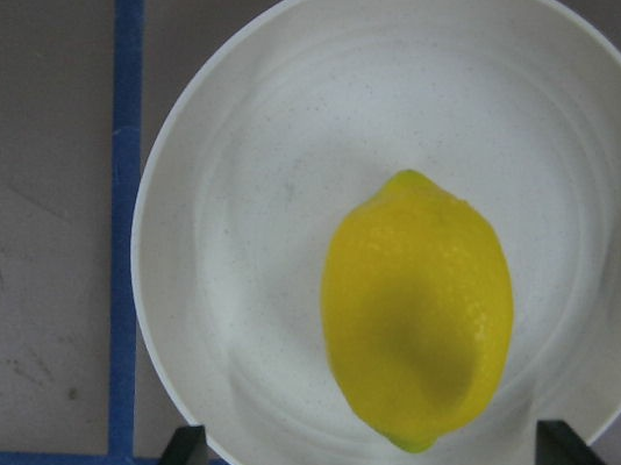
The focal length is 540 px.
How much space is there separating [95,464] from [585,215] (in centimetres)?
22.0

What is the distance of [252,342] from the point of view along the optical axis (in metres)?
0.210

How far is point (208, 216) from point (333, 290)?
60mm

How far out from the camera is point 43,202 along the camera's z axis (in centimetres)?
20.2

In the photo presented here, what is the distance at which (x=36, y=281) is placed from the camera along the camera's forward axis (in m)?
0.207

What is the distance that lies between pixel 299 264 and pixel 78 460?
12.1cm

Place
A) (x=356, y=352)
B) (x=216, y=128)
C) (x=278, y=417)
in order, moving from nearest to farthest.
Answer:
(x=356, y=352)
(x=216, y=128)
(x=278, y=417)

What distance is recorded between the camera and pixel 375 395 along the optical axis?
0.535ft

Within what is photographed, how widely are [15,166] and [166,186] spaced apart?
62 millimetres

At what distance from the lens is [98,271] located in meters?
0.208

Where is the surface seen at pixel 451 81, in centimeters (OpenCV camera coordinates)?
(5.2, -5.6, 19.9)

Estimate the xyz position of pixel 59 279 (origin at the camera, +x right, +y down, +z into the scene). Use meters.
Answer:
(-0.095, 0.018, 0.208)

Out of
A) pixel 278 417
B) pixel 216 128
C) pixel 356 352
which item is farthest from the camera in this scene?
pixel 278 417

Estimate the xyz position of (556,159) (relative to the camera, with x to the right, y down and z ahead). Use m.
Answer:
(0.094, -0.028, 0.205)

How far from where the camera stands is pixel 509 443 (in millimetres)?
213

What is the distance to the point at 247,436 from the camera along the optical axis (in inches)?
7.93

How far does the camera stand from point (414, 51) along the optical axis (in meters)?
0.196

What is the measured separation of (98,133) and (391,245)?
11.6 centimetres

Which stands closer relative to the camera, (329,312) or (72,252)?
(329,312)

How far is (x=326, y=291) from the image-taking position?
0.172 m

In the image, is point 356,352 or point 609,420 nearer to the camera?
point 356,352

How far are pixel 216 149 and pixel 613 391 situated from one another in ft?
0.573
